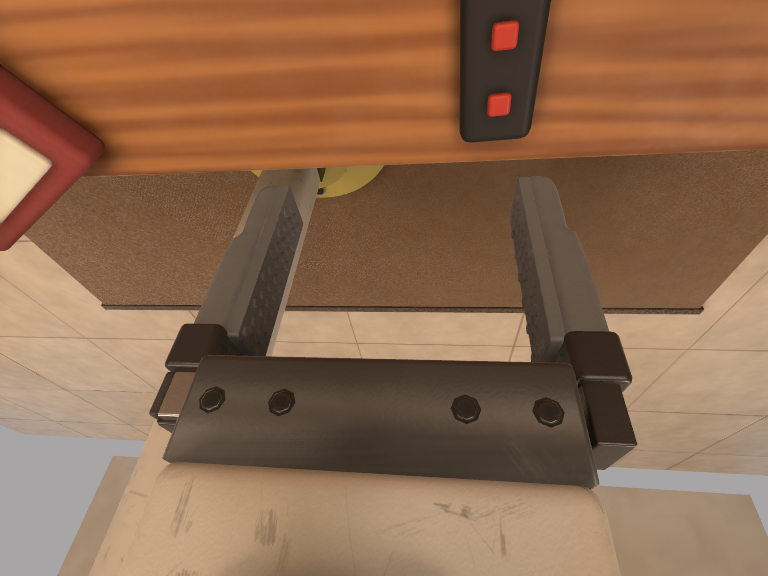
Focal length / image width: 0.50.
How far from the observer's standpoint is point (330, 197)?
3.170ft

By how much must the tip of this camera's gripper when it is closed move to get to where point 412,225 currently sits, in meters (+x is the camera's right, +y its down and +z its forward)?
(0.067, -0.132, 0.891)

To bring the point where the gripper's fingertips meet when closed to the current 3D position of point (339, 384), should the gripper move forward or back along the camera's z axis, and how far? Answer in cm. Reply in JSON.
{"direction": "back", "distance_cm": 5.7}

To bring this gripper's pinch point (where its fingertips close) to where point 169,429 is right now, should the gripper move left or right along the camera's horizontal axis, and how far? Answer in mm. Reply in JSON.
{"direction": "left", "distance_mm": 50}

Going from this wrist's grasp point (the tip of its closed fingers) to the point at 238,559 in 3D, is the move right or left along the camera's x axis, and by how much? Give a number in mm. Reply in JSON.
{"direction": "left", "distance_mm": 26}

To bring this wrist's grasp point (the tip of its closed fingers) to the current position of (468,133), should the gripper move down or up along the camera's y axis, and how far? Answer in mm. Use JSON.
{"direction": "up", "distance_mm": 93}

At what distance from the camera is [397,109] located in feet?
1.036

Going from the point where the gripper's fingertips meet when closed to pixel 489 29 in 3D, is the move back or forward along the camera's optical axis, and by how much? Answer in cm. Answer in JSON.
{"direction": "forward", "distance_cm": 12.4}

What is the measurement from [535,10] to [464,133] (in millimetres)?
90

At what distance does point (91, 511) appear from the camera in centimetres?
333.8

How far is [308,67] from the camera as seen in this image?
29.6 centimetres

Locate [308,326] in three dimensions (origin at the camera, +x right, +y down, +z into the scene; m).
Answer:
(-0.285, 0.145, 1.500)

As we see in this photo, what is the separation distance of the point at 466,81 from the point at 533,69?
4.4 centimetres

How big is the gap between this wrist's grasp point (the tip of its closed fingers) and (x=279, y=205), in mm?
38

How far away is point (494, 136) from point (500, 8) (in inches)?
3.42

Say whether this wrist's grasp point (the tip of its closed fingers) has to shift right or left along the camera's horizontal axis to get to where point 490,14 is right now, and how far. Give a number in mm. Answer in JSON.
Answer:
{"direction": "right", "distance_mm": 60}

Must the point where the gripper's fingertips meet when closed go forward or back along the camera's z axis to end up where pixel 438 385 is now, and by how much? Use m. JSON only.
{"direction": "back", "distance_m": 0.059}

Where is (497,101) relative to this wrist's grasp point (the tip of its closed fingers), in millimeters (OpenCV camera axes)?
(75, -104, 154)

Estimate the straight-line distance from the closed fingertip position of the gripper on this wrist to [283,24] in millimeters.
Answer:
225

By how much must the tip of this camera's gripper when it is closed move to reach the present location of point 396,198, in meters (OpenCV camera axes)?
(0.024, -0.187, 0.825)
